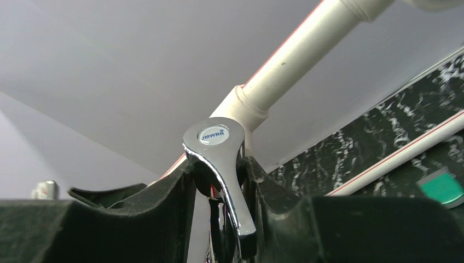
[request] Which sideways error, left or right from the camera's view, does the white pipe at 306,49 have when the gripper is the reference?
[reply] right
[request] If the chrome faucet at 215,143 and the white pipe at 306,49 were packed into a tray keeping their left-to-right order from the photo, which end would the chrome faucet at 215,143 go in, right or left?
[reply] left
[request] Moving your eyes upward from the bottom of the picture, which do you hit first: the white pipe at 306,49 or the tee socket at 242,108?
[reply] the tee socket
